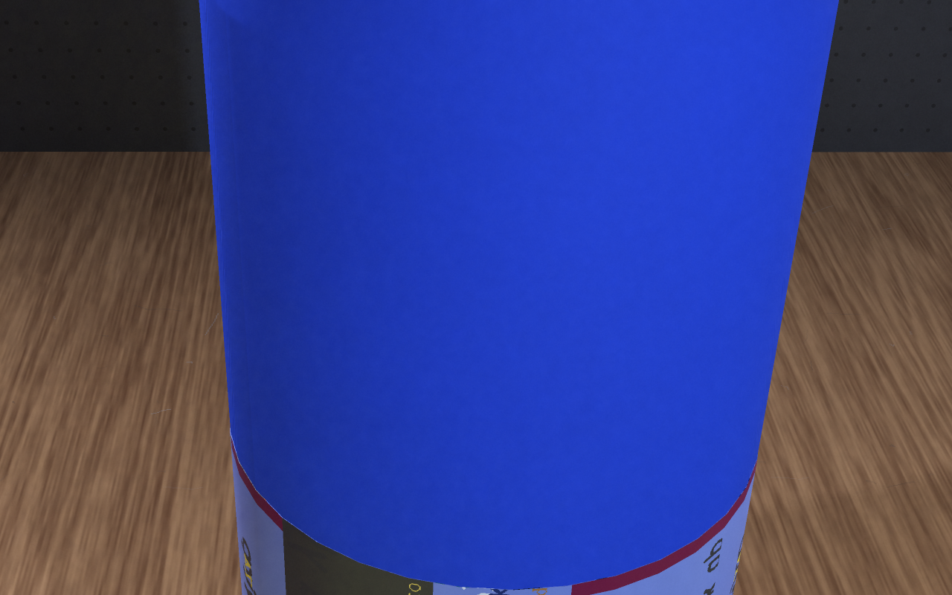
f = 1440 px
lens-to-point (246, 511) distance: 9.1 inches
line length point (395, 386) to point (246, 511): 2.1 inches
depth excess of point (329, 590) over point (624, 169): 1.8 inches
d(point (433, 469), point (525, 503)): 0.5 inches
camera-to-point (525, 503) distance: 7.8 inches
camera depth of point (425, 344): 7.3 inches
